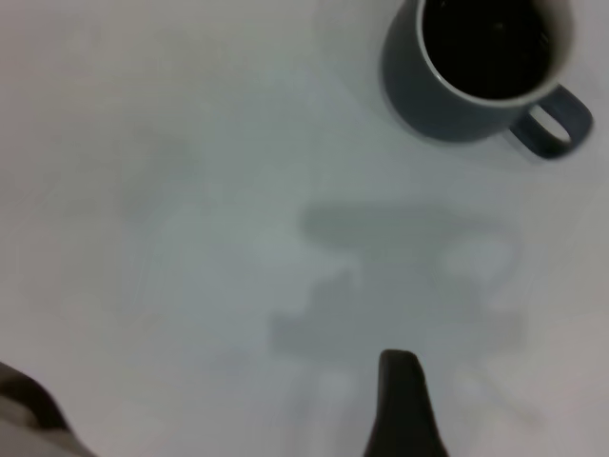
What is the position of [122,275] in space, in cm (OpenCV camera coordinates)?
(-11.2, 2.7, 36.8)

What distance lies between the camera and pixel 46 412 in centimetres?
36.4

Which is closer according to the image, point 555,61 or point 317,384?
point 555,61

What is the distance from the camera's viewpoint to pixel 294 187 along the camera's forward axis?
37.4 cm

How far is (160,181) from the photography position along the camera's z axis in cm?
36.9

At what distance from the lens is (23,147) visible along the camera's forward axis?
0.365 metres

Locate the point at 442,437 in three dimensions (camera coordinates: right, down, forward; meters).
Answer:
(0.093, 0.133, 0.380)

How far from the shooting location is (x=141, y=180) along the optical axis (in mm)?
369

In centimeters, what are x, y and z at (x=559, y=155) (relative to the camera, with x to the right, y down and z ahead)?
(17.0, -5.1, 38.3)

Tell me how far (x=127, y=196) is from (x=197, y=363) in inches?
4.53

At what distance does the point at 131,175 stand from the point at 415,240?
187mm

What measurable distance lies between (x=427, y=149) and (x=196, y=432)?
235 mm

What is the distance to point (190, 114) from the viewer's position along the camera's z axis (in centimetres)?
37.1

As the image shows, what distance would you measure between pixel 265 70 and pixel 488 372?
244 mm

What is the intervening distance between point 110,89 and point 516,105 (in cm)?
24.2

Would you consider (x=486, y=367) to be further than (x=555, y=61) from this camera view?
Yes

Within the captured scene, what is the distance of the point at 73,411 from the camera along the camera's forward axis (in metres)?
0.366

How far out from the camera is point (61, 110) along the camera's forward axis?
0.367 m

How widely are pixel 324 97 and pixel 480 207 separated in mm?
125

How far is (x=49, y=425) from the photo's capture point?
1.193 ft
